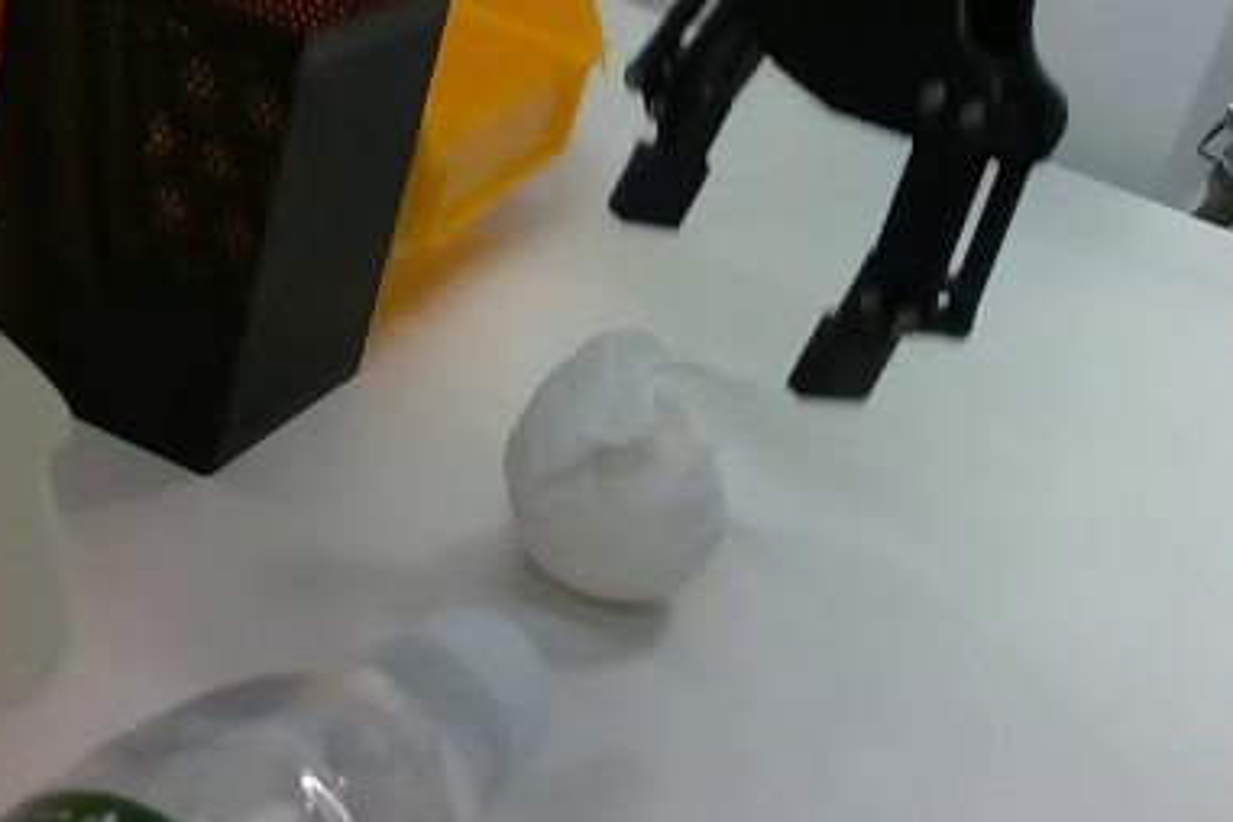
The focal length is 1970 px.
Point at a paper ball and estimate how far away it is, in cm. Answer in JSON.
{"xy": [619, 470], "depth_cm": 42.3}
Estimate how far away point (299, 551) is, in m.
0.429
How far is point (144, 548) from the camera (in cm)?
41.4
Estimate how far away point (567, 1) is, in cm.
60.9
